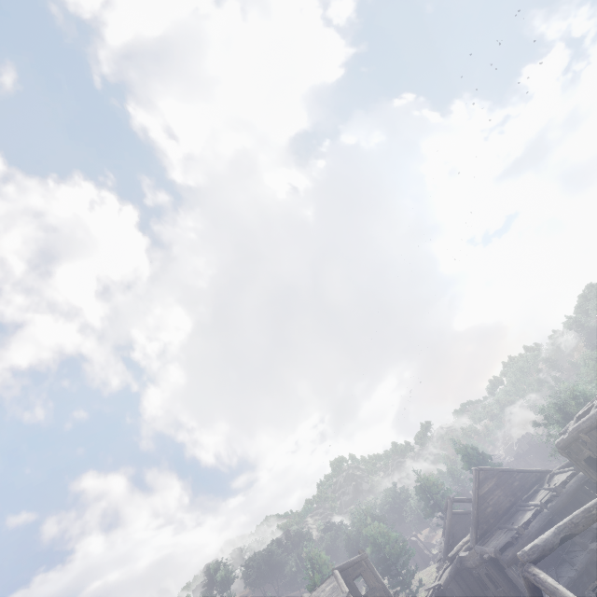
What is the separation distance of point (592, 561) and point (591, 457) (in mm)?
9958

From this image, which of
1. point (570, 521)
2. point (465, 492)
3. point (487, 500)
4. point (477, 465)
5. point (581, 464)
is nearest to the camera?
point (570, 521)

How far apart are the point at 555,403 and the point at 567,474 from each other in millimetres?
7277

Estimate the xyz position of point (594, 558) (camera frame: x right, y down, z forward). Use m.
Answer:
(17.02, 14.93, 17.16)

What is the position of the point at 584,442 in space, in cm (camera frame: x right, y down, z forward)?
(1333, 672, 1392)

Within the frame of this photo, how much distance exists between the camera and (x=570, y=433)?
569 inches

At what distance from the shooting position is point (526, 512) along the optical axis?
19812 millimetres

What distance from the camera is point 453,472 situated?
78562 millimetres

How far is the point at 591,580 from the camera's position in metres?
18.0

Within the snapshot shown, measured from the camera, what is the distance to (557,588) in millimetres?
8547

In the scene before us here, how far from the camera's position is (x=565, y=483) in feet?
71.7

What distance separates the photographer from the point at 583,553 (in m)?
17.4

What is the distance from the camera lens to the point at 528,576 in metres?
9.34

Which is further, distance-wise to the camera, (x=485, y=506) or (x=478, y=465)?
(x=478, y=465)

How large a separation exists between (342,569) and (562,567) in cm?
1331

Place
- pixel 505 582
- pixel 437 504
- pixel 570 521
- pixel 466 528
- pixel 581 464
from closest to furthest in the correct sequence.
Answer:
pixel 570 521 < pixel 581 464 < pixel 505 582 < pixel 466 528 < pixel 437 504

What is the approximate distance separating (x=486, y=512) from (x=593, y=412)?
1323cm

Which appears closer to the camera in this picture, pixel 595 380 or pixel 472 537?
pixel 472 537

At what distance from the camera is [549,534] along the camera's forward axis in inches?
392

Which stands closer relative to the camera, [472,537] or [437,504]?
[472,537]

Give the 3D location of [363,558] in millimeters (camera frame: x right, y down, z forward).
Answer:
(4500, 18032, 20719)

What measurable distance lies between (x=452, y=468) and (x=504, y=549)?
7123cm

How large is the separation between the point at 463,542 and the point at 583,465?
1552 cm
